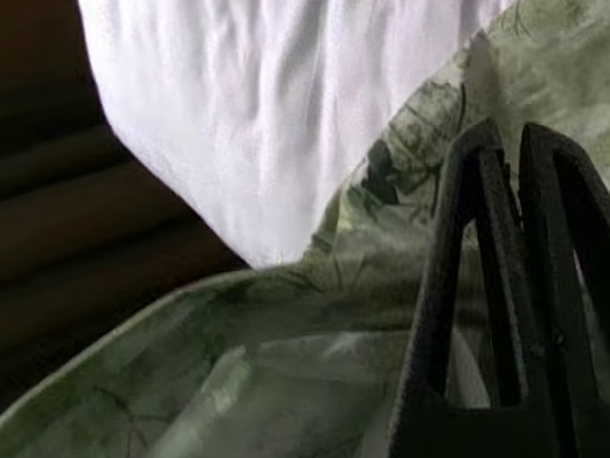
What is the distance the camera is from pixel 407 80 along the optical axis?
40.4 cm

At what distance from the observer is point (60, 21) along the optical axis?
147.8 centimetres

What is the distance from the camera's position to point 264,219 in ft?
1.98

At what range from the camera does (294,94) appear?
0.51 m

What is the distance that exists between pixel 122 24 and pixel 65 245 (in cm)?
80.9

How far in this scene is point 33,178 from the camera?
1.45 metres

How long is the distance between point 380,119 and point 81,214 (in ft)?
3.62

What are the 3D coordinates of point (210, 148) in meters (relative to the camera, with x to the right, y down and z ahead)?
(-0.069, -0.061, 0.650)

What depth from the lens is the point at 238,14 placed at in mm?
540

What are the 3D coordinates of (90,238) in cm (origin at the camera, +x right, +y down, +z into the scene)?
(-35.1, 1.4, 149.0)

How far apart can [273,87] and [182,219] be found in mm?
1094

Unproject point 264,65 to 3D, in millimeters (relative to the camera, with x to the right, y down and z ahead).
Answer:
(-24, -102, 531)

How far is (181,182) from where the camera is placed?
728 mm

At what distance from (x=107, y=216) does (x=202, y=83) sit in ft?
2.99

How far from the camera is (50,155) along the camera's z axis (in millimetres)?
1468

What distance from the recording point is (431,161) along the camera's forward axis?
366 mm
